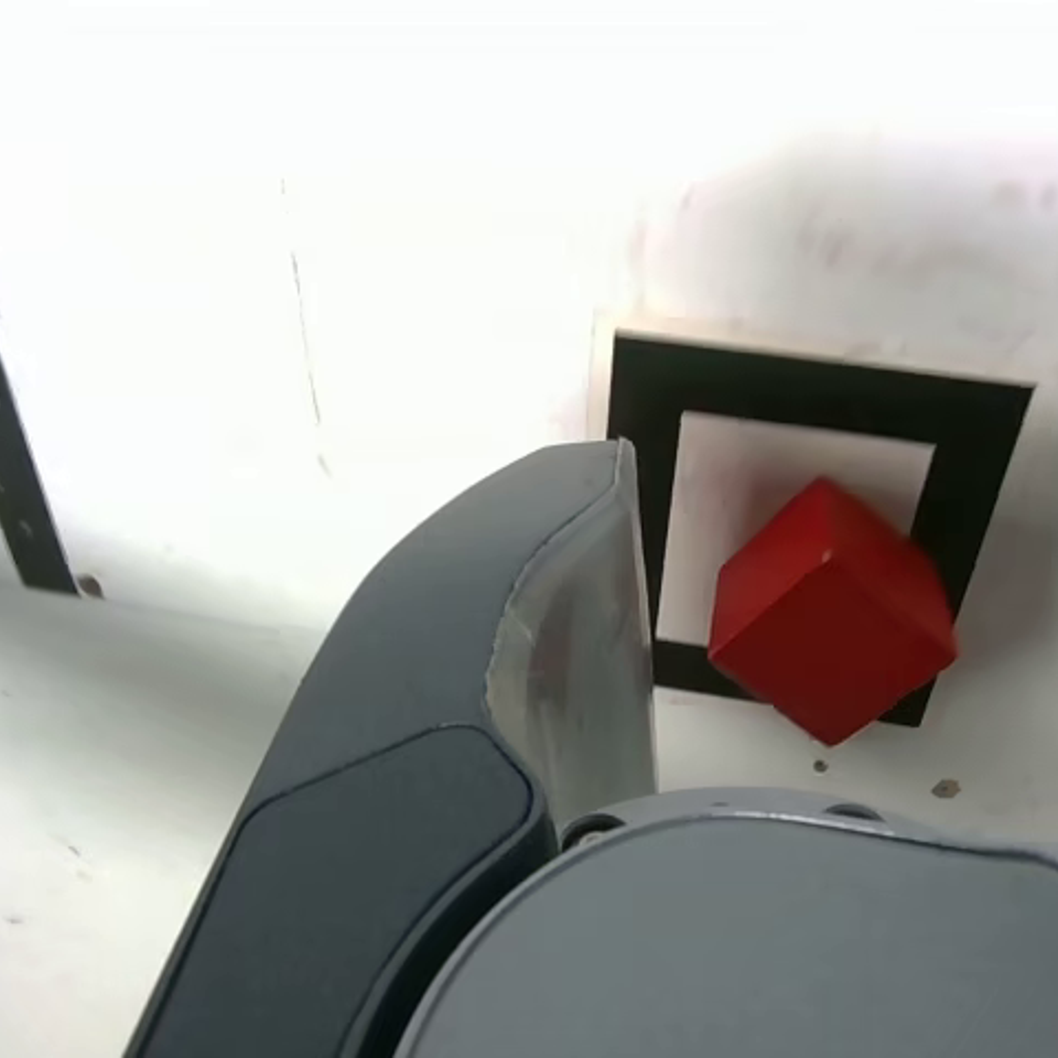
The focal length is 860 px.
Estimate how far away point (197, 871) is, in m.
0.346
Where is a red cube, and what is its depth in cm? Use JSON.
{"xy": [832, 622], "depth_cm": 18.8}
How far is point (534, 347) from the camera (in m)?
0.209
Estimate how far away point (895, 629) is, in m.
0.186
